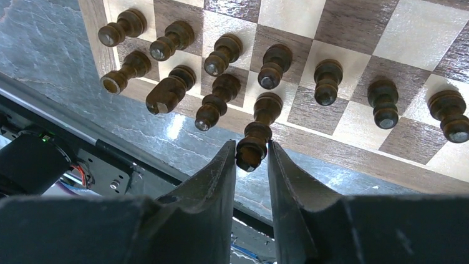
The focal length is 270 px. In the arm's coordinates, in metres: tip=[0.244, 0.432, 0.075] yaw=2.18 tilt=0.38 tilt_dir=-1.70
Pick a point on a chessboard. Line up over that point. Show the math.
Chessboard: pixel (415, 23)
Spot straight below the gripper: (251, 146)
Error right in the image ~ 0.069 m
Error up in the image ~ 0.064 m
Image right, in the arm's axes = (cos(yaw), sin(yaw)) = (cos(2.18), sin(2.18)) = (-0.572, 0.820)
Image up, in the arm's axes = (-sin(yaw), cos(yaw)) = (-0.820, -0.572)
Move = error right * image right + error up * image up = 0.069 * (-0.572, 0.820) + 0.064 * (-0.820, -0.572) = (-0.092, 0.020) m
New position = tip + move = (0.244, 0.432) + (-0.092, 0.020) = (0.152, 0.452) m
Distance to move = sqrt((-0.092)**2 + 0.020**2) = 0.094 m
Already lined up (within 0.02 m)? 0.094 >= 0.02, so no
